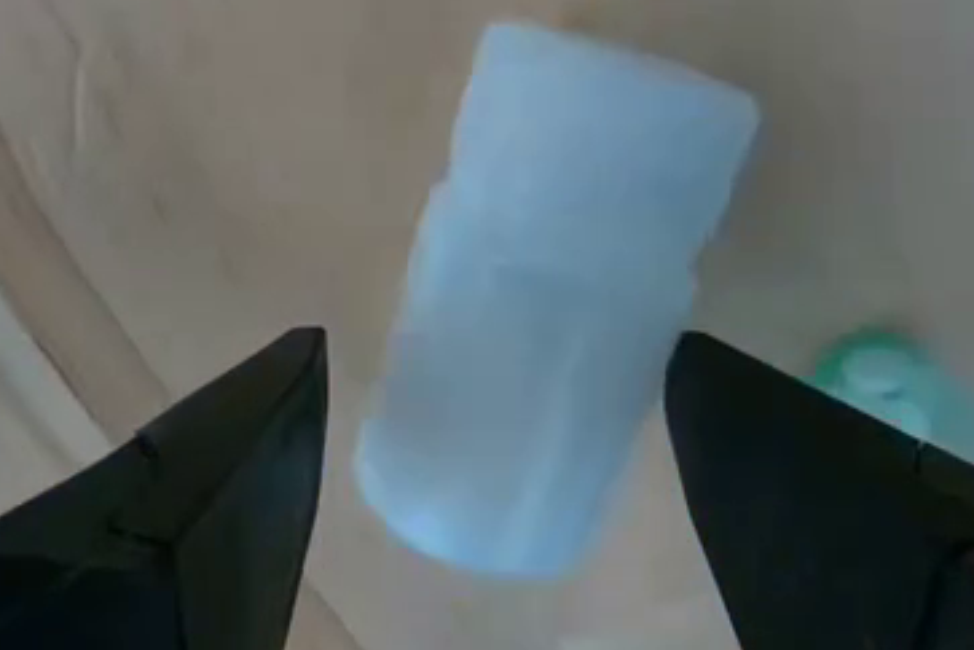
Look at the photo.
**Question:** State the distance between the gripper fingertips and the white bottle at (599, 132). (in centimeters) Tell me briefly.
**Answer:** The distance separating the white bottle at (599, 132) from the fingertips is 3.3 centimetres.

